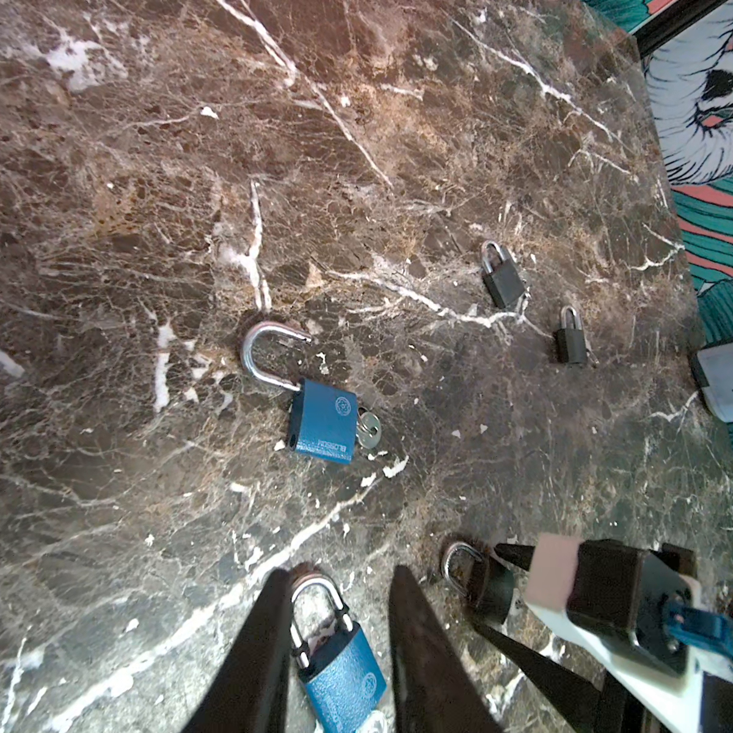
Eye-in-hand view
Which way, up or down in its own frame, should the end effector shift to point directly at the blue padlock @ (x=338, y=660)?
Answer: Down
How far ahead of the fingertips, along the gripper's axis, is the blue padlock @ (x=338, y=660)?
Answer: About 2.2 inches
